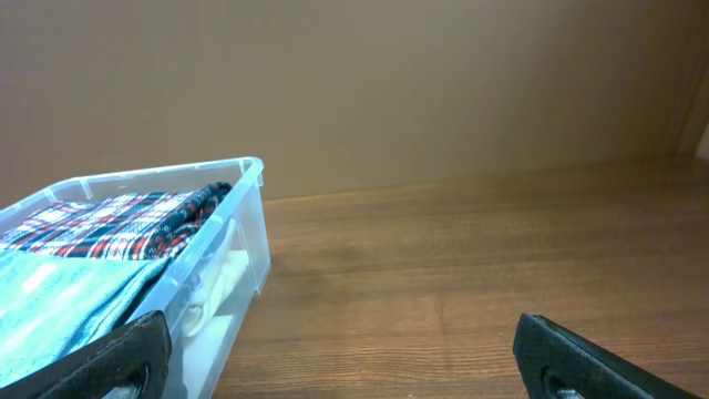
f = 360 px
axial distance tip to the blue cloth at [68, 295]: 10.8 centimetres
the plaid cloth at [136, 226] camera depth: 31.9 centimetres
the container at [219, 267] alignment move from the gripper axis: 11.3 centimetres to the left / 10.9 centimetres down
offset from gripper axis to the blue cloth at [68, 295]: 18.2 centimetres to the left / 8.0 centimetres down
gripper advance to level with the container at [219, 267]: 18.0 centimetres
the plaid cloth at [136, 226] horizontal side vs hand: left
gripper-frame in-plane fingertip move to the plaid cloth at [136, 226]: 19.3 centimetres to the left / 8.4 centimetres down
